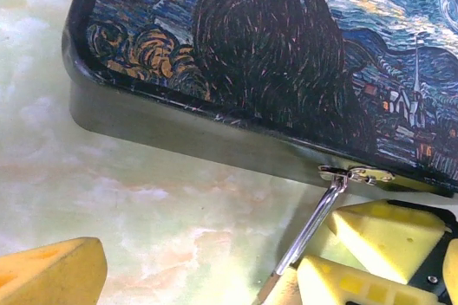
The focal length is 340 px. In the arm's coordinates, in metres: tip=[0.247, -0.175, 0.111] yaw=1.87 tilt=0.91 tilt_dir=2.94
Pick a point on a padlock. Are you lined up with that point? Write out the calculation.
Padlock: pixel (291, 288)
Where the gripper would land, going straight down: (174, 225)
Error right in the image ≈ 0.062 m
Error up in the image ≈ -0.033 m
Image right, in the arm's axes = (cos(yaw), sin(yaw)) = (cos(1.87), sin(1.87)) = (-0.295, 0.956)
Image up, in the arm's axes = (-sin(yaw), cos(yaw)) = (-0.956, -0.295)
Move = error right · image right + error up · image up = 0.062 · (-0.295, 0.956) + (-0.033) · (-0.956, -0.295) = (0.013, 0.069) m
Target = tip + move = (0.247, -0.175) + (0.013, 0.069) = (0.260, -0.106) m
Distance to move = √(0.013² + 0.069²) = 0.070 m
Lined up (within 0.02 m)? 0.070 ≥ 0.02, so no
